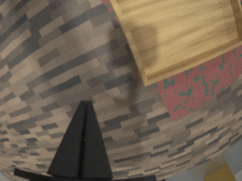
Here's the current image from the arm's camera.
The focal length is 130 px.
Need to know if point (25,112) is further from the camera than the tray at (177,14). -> Yes.
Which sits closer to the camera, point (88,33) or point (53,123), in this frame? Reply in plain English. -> That's point (88,33).
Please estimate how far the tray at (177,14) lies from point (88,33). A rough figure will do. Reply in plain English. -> My estimate is 4in.
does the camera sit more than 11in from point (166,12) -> No.
